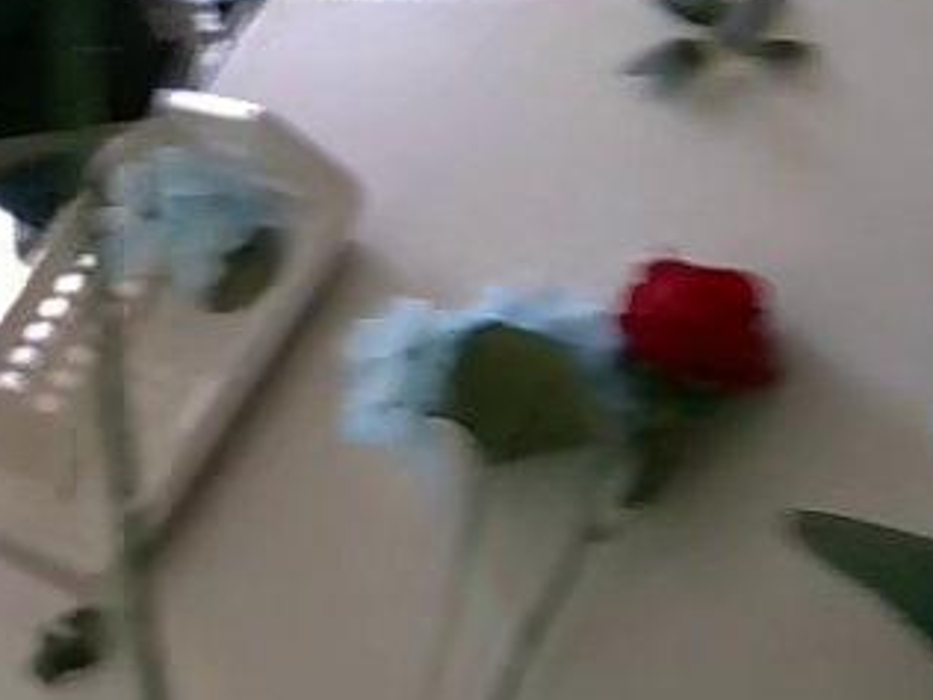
Sliding the blue flower near (190, 217) straight sideways out of the frame, which way is the longer trip, left or right? right
The arm sets a ruler down so it separates the rose near (692, 329) from the blue flower near (190, 217). Which side of the ruler is the blue flower near (190, 217) on in the image, left or right? left
With left and right reversed by mistake, which of the rose near (692, 329) or the stem near (550, 604) would be picked as 'the one on the right'? the stem
If a depth cutoff kept only the closer of the blue flower near (190, 217) and the stem near (550, 604), would the blue flower near (190, 217) be cut out? yes
